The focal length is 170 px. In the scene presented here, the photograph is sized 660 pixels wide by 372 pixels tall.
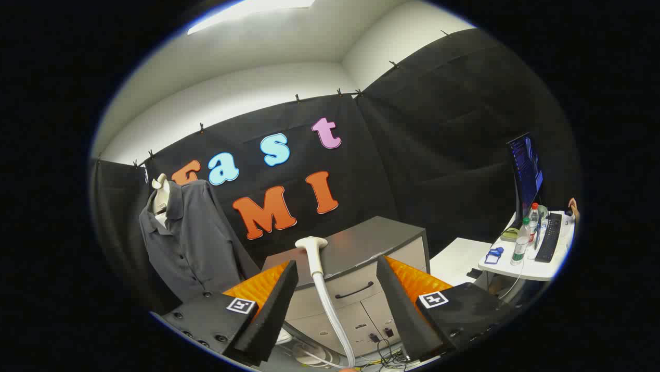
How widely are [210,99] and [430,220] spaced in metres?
2.371

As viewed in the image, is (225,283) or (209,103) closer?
(225,283)

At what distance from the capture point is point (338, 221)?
4.161ft

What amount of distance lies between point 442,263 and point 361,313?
0.607 m

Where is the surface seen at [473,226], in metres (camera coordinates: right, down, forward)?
(0.923, 0.288, 0.778)

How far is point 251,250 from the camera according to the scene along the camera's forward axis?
1.041 m

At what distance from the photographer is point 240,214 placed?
104.5 cm

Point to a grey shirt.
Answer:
(192, 237)

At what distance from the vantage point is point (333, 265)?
0.434 meters

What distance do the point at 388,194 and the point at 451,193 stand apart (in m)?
0.562

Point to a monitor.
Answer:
(526, 173)

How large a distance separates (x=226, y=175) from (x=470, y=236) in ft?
5.774

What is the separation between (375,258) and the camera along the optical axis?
40.8 centimetres

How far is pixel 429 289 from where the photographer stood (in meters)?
0.072

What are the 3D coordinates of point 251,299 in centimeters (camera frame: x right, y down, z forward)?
(-4.8, 7.7, 7.1)

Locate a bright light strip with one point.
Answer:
(247, 11)

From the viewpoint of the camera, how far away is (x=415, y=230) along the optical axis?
0.457 metres

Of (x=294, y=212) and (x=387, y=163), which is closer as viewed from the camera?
(x=294, y=212)

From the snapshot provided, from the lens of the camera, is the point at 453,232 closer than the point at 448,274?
No

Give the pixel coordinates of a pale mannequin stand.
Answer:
(161, 194)

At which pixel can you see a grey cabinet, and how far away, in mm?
(357, 258), 435 mm

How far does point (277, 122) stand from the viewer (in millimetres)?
1232

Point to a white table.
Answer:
(523, 268)
